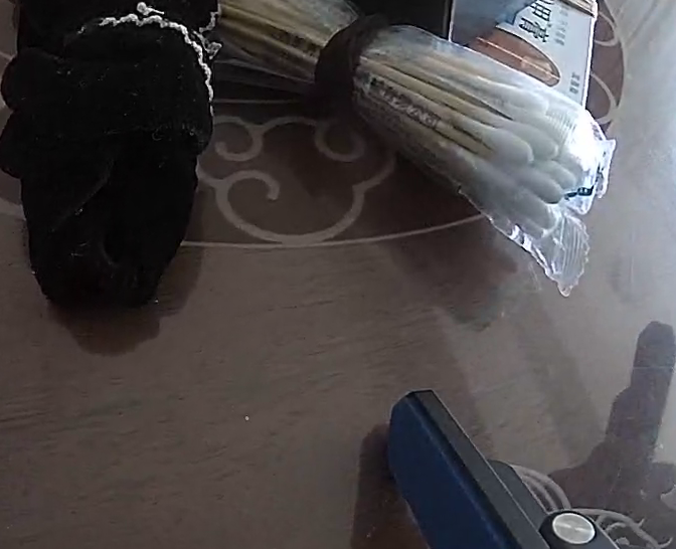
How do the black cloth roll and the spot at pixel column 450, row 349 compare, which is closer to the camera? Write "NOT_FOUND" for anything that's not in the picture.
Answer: the black cloth roll
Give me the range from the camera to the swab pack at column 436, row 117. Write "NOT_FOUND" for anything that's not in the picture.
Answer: 15.0 cm
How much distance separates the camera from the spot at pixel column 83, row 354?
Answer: 12.4 cm
